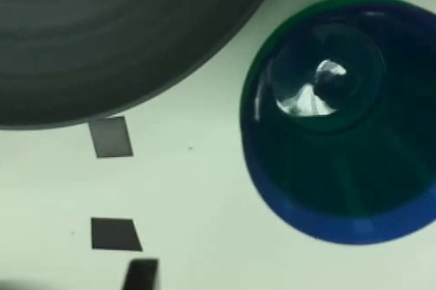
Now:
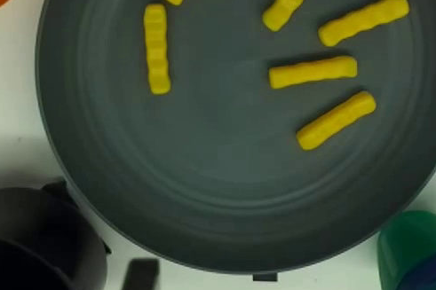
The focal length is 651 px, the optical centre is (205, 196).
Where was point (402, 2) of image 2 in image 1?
out of view
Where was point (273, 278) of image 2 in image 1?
[126, 151]
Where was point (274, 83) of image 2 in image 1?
out of view
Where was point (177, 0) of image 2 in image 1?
out of view
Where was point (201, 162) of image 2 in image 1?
out of view
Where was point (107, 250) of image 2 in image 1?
out of view
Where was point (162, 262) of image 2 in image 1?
out of view
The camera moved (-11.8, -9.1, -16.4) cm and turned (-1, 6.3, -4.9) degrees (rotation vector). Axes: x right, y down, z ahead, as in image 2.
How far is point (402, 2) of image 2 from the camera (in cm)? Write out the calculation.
Same point in image 1: out of view, so can't triangulate
Depth ≈ 37.6 cm
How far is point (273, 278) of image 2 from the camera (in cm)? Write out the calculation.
Same point in image 1: (126, 151)
Lens distortion: small
With the camera's turn undone = (126, 151) rotated by (1, -6.3, 4.9) degrees = (57, 129)
Parallax in x = 57 − 273 = -216 px
Pixels from centre = 57 − 205 = -148 px
Depth = (focal length × move right − pixels from centre × move ahead) / parallax = (651 × (-11.8) − (-148) × (-16.4)) / (-216) = (-7681.8 − 2427.2) / (-216) = -10109 / (-216) = 46.8 cm
